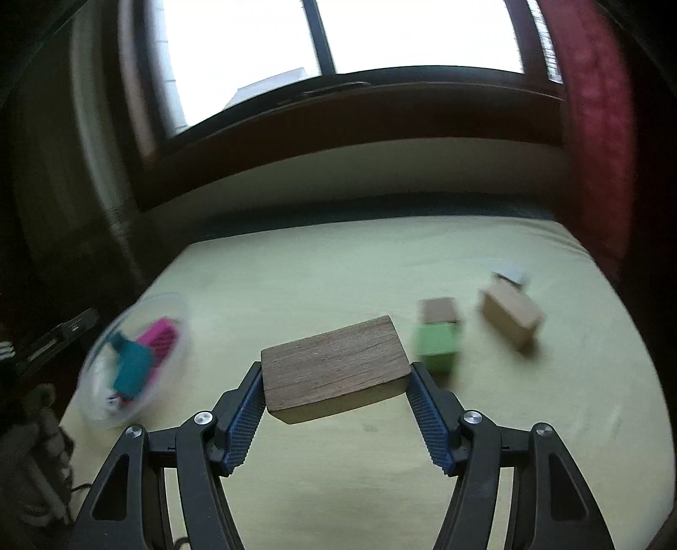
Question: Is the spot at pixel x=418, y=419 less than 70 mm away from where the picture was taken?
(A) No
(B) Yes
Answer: A

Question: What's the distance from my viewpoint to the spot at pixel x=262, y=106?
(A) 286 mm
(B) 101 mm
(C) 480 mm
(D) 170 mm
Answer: C

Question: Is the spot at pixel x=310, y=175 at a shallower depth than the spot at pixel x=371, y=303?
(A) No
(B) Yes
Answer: A

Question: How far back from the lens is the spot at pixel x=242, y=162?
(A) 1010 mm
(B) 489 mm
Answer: B

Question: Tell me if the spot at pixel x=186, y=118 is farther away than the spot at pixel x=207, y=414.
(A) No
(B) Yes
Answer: B

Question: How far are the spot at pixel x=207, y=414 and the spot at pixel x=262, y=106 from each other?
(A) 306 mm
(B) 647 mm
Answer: B

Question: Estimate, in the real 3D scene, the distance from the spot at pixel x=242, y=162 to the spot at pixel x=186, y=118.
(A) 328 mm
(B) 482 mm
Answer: A

